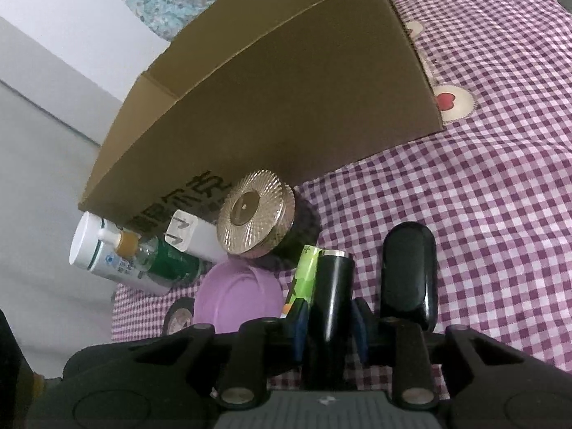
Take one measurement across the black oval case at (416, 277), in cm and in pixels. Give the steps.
Real size ≈ 2.8 cm
Edges: (381, 277), (437, 277)
Size in the image = 437 - 381 = 56 px
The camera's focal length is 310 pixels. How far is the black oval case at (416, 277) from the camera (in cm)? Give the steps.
Depth = focal length × real size / size in the image = 310 × 2.8 / 56 = 15.5 cm
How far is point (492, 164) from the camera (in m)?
0.155
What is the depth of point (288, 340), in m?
0.096
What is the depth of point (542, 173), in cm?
13.6
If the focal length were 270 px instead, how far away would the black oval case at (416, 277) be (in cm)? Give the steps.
Depth = focal length × real size / size in the image = 270 × 2.8 / 56 = 13.5 cm
